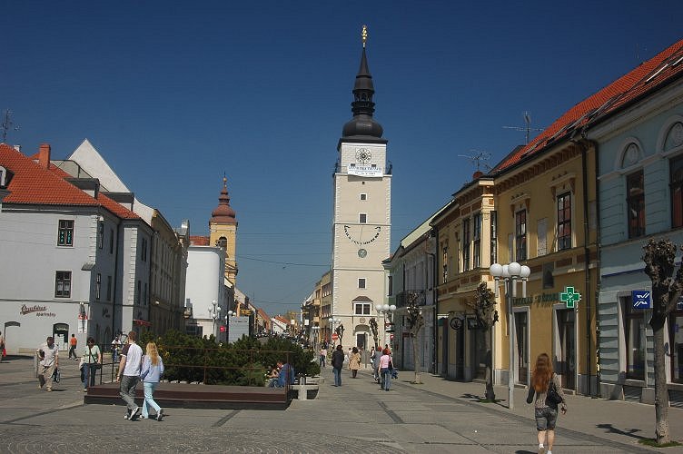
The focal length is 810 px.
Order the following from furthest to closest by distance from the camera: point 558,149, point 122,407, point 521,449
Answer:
point 558,149 > point 122,407 > point 521,449

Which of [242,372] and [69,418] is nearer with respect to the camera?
[69,418]

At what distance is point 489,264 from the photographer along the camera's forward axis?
109 feet

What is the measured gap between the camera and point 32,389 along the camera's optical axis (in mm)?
24172

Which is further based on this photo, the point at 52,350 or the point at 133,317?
the point at 133,317

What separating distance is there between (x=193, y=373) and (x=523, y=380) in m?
13.0

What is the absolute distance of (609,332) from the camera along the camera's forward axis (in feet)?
76.7

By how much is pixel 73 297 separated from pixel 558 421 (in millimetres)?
36931

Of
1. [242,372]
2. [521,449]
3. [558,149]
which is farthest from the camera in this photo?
[558,149]

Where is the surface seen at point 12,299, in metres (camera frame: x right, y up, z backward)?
(-19.58, -4.29, -48.19)

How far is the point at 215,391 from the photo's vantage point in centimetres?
1898

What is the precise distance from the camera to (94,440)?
12508 millimetres

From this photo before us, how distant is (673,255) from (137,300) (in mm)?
47891

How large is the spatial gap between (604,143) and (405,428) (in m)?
12.0

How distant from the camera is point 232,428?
590 inches

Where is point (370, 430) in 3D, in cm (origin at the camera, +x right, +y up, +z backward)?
(55, -392, -1559)

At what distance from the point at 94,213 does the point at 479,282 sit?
26.1 metres

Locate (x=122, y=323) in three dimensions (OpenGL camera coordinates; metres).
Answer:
(-15.12, -6.67, -55.84)

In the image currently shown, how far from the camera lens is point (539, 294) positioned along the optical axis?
28.4 meters

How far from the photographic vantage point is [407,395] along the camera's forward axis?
2741 cm

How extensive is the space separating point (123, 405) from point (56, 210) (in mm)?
32851

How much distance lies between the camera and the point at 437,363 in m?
44.2

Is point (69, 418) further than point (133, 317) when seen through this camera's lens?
No
